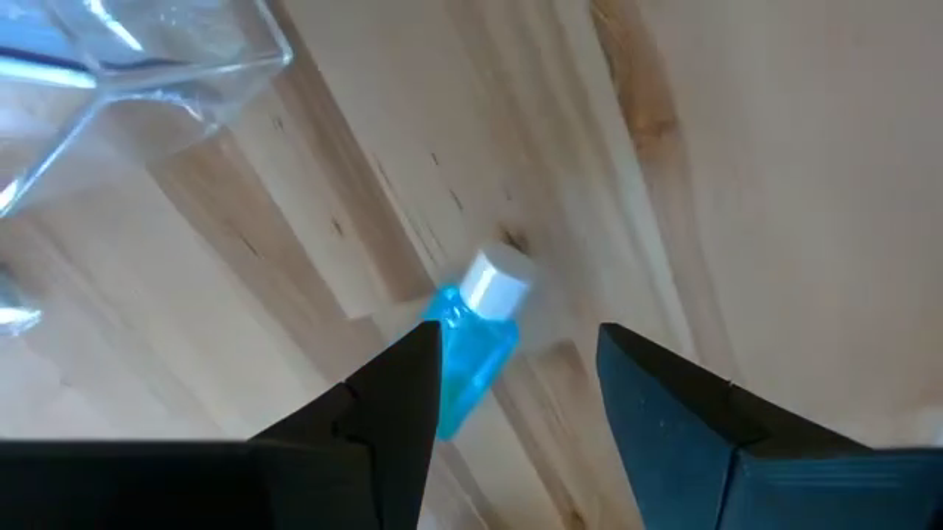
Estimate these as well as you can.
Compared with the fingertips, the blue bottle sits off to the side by 11 mm left.
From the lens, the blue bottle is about 181 mm away.
